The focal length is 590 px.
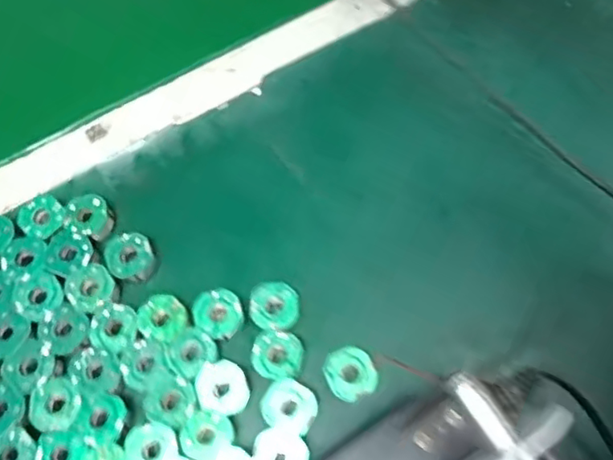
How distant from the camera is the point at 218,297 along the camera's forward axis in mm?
394

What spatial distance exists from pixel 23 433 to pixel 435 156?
1.120ft

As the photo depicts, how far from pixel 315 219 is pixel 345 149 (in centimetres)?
6.4

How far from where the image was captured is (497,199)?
439 millimetres

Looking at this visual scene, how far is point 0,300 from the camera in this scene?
399 millimetres

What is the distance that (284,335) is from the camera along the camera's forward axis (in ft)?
1.251

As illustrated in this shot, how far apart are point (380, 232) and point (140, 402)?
199 mm

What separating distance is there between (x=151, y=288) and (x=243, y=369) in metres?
0.092

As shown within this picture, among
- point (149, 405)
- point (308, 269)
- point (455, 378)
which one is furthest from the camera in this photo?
point (308, 269)

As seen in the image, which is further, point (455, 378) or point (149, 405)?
point (149, 405)

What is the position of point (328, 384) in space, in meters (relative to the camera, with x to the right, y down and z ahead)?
(0.014, 0.098, 0.372)

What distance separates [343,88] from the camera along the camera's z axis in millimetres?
471

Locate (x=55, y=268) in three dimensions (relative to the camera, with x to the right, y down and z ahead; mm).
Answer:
(-171, 26, 406)

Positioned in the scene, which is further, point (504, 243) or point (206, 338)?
point (504, 243)

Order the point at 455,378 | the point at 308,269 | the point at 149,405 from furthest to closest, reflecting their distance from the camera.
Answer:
the point at 308,269 > the point at 149,405 > the point at 455,378

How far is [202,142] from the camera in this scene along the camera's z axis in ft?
1.496

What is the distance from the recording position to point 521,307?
0.404 metres

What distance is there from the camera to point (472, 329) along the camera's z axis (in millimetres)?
401

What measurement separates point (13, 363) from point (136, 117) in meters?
0.202

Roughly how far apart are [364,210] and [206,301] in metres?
0.133

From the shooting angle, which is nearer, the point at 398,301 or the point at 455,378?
the point at 455,378

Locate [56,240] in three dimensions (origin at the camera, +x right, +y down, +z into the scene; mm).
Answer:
(-174, 7, 414)

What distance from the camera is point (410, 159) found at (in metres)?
0.453
